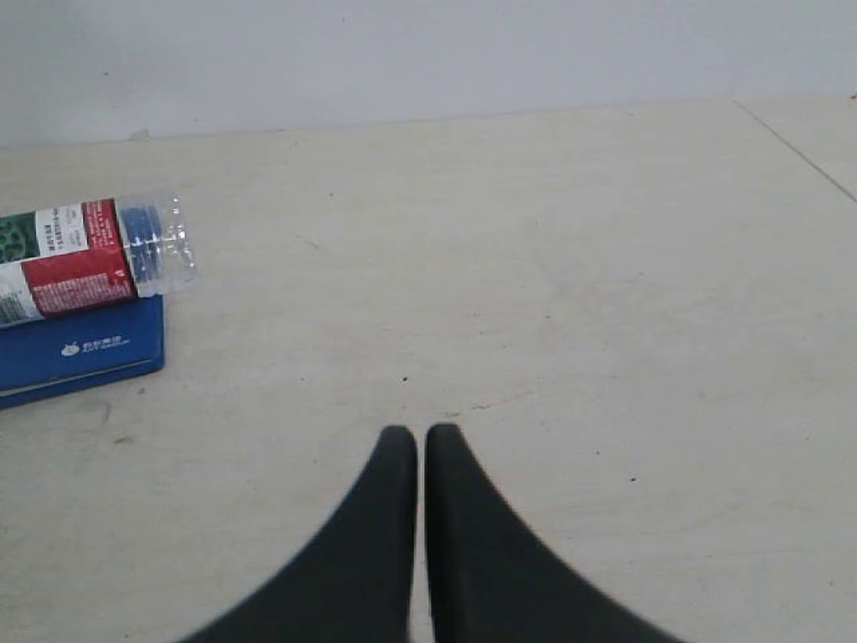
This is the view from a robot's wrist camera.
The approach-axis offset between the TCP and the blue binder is 9.7 inches.
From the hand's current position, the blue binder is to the left.
